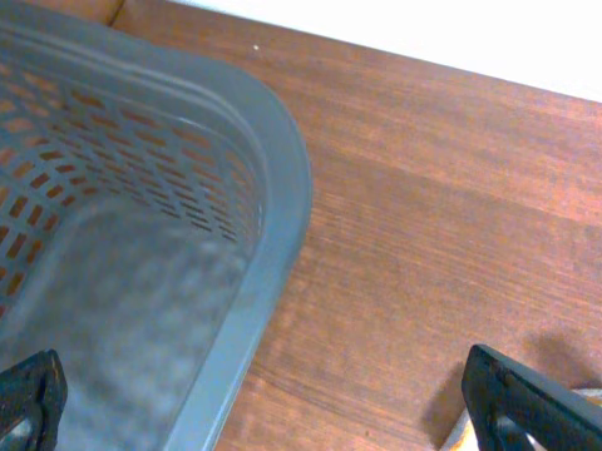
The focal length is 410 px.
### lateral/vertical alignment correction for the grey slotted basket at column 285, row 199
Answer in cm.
Right: 0.7 cm, up: 1.2 cm.

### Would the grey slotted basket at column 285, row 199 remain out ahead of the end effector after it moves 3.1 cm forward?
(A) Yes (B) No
A

